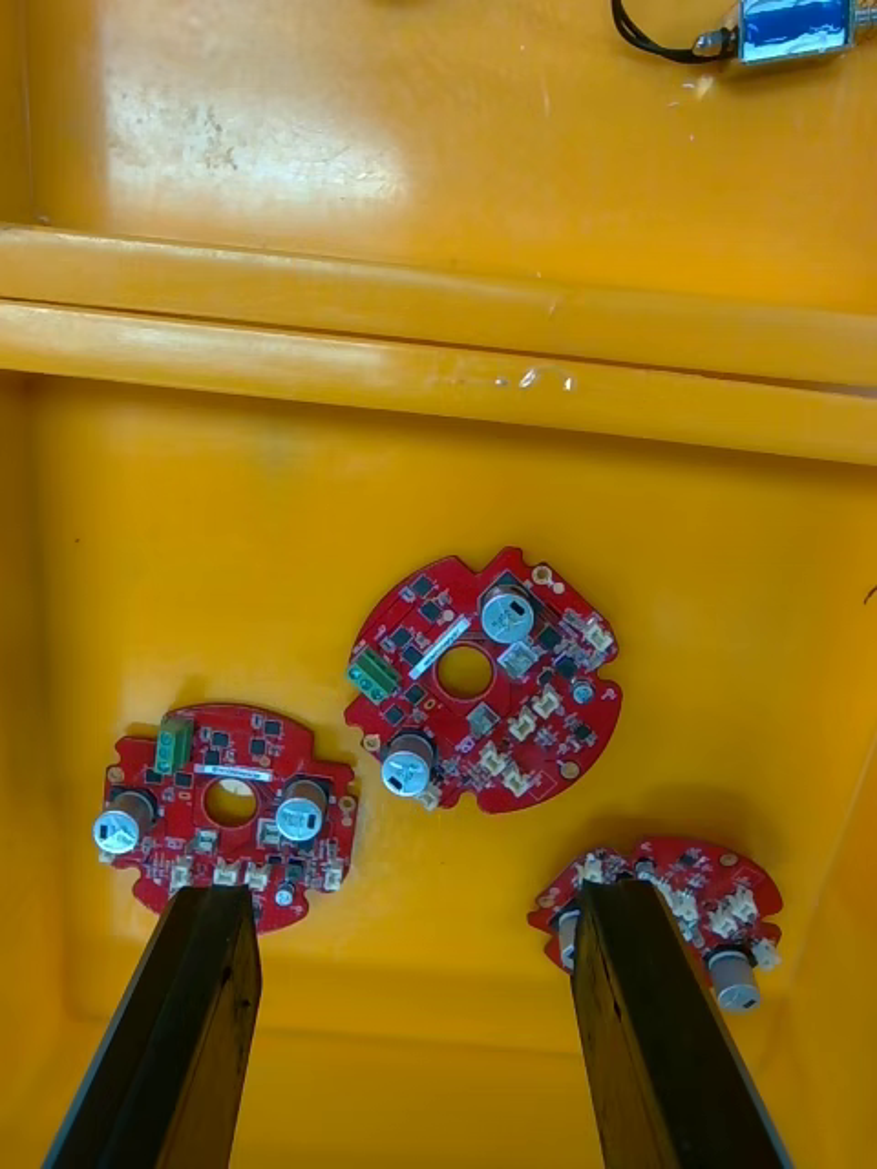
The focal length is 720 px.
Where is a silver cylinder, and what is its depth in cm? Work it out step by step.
Location: (410, 764)
Opposite edges: (400, 795), (415, 733)
Apparent size = sqrt((415 - 400)^2 + (795 - 733)^2) = 64 px
Physical size: about 2.1 cm
Distance = focal length * physical size / apparent size = 720 * 2.1 / 64 = 23.6 cm
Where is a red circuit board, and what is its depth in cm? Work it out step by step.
Location: (567, 640)
Opposite edges: (392, 590), (578, 776)
Apparent size = sqrt((578 - 392)^2 + (776 - 590)^2) = 263 px
Physical size: about 9.1 cm
Distance = focal length * physical size / apparent size = 720 * 9.1 / 263 = 24.9 cm
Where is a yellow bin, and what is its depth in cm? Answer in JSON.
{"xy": [251, 331], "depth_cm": 15.9}
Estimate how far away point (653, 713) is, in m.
0.257
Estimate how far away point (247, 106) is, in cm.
20.2
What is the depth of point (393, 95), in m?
0.200
